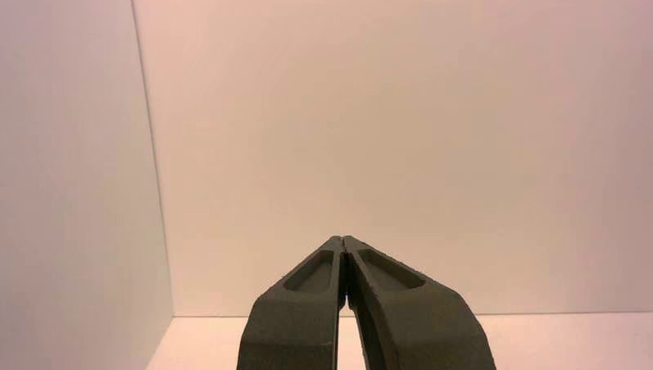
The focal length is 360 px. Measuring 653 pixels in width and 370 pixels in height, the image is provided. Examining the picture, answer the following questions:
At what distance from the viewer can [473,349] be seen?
7.0 cm

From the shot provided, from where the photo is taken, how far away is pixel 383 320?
3.25 inches

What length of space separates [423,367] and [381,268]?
3.9 centimetres

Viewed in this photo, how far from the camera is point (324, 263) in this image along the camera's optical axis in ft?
0.363

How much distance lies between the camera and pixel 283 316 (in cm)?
7.7

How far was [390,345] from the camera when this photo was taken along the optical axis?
0.075 metres

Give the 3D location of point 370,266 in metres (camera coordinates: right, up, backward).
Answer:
(0.014, -0.025, -0.109)

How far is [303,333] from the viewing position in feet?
0.236

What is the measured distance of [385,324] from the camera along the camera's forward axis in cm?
8.0

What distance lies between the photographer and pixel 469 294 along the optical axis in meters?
0.678

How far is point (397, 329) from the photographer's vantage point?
0.246ft

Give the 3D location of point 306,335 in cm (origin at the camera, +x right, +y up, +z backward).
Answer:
(-0.4, -3.1, -7.1)

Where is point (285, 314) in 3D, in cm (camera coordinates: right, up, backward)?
(-0.9, -2.9, -7.8)
